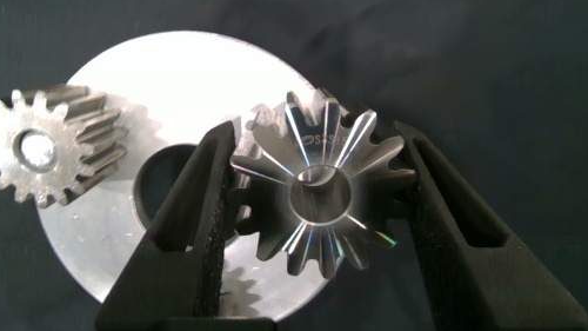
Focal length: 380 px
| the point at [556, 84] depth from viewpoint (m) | 0.16 |
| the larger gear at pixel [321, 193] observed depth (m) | 0.10 |
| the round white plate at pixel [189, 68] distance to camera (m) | 0.14 |
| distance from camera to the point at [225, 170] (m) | 0.10 |
